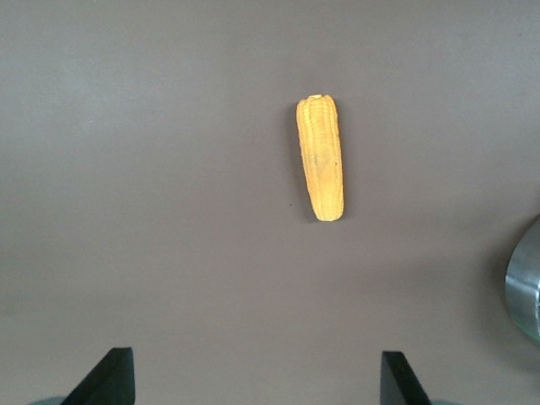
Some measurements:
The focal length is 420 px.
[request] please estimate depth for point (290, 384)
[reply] approximately 606 millimetres
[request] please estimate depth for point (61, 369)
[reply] approximately 614 millimetres
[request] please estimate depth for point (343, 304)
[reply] approximately 584 millimetres
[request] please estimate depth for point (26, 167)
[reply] approximately 568 millimetres
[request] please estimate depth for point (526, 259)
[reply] approximately 529 millimetres
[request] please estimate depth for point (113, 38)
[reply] approximately 538 millimetres
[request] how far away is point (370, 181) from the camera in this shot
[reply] approximately 555 millimetres
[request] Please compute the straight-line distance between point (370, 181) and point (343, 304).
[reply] approximately 176 millimetres
